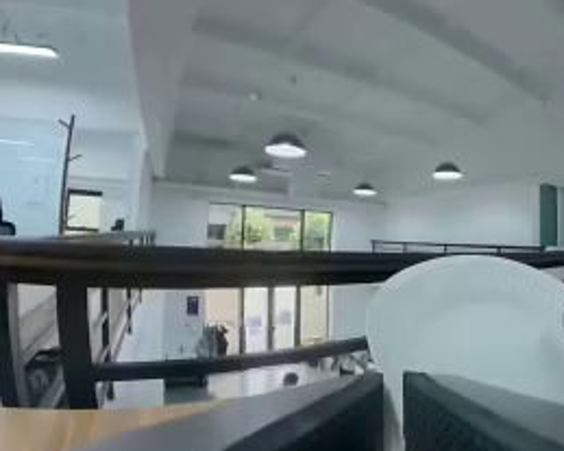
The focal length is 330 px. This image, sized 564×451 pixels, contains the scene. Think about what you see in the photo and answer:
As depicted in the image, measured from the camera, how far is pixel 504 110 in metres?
5.27

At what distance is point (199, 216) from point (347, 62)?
4.78 metres

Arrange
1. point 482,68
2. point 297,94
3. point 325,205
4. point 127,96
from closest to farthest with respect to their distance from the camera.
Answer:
point 482,68 < point 127,96 < point 297,94 < point 325,205

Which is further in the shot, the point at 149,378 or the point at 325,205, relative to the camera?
the point at 325,205

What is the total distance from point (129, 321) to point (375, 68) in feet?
15.44

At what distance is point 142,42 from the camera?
2.12m

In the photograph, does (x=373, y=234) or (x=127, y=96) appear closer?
(x=127, y=96)

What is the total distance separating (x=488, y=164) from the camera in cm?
575.8

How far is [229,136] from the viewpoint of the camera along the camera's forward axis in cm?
762.9

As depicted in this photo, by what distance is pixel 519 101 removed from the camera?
4728 millimetres

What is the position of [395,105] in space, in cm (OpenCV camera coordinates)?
(200.0, -225.5, 567.1)

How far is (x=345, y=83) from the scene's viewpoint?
17.092 ft

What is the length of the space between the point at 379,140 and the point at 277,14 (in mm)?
4128

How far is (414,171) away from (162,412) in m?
7.45

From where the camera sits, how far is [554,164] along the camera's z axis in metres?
4.56

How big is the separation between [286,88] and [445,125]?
3386 millimetres

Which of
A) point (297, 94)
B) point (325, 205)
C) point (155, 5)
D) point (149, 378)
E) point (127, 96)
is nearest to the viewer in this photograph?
point (149, 378)

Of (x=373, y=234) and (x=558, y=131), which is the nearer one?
(x=558, y=131)

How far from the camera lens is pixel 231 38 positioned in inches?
168.14

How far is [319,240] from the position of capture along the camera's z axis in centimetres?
767.2

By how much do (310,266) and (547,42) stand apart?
475.2 cm

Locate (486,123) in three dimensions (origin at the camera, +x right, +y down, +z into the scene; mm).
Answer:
(4106, -2172, 5731)

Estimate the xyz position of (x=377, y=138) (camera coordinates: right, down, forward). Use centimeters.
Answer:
(207.7, -198.2, 709.8)
